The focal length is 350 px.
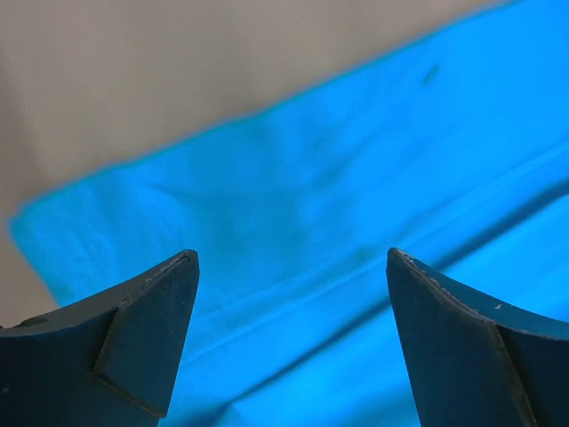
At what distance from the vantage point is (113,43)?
191 mm

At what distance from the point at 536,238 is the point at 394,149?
114 millimetres

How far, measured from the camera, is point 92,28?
189 millimetres

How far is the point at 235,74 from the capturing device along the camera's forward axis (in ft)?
0.657

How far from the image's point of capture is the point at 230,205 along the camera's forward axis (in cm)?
19.6

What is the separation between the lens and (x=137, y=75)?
0.633 feet

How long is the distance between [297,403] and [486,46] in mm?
247

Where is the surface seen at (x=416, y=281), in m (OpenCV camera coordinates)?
(0.042, 0.022, 0.113)

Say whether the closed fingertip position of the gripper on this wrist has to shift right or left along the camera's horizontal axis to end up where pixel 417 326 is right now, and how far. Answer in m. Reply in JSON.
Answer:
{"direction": "right", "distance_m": 0.041}

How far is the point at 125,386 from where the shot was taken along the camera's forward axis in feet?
0.283

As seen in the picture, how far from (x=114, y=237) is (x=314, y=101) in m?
0.136

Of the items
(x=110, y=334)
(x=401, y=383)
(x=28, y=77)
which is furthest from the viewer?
(x=401, y=383)

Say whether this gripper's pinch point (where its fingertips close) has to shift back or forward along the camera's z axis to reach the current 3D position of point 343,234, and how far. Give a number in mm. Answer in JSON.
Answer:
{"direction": "forward", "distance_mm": 56}

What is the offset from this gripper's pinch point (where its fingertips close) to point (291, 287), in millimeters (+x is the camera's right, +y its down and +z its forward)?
(0, 24, 55)

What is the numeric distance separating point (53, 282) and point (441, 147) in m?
0.238

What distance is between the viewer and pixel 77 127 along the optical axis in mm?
190

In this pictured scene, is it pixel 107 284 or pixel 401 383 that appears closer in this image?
pixel 107 284

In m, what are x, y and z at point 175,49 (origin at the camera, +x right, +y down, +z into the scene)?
(-0.064, -0.093, 0.195)

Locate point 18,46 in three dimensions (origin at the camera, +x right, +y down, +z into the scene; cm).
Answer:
(-14.5, -9.0, 18.4)

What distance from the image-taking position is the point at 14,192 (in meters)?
0.187

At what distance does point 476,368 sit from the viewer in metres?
0.076

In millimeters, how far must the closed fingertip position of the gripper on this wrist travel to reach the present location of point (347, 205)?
69

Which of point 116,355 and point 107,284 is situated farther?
point 107,284

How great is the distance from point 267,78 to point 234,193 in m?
0.070

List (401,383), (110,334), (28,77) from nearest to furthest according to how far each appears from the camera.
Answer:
(110,334) < (28,77) < (401,383)

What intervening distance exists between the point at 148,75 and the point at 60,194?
0.081 meters

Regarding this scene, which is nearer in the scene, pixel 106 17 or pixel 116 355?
pixel 116 355
